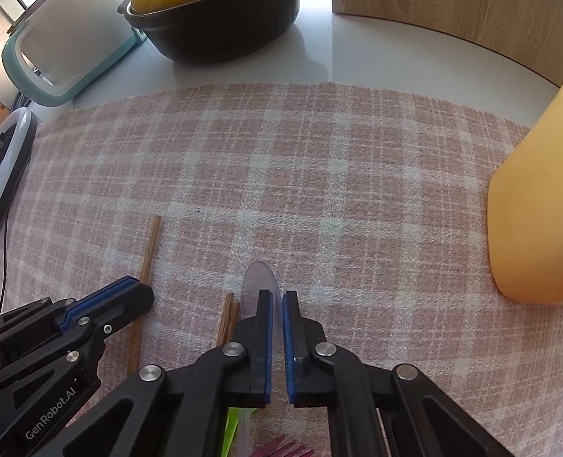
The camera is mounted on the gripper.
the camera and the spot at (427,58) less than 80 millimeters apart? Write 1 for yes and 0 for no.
0
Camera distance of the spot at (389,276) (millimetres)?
About 135 millimeters
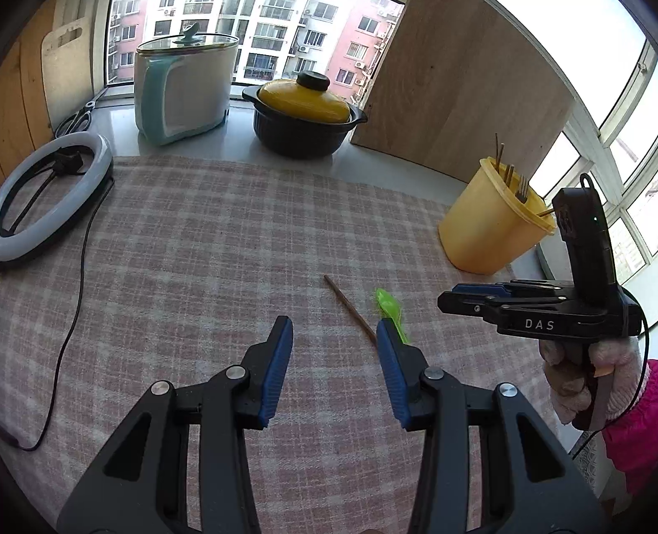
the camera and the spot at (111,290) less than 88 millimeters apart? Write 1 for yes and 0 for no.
0
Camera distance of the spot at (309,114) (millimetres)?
About 303 millimeters
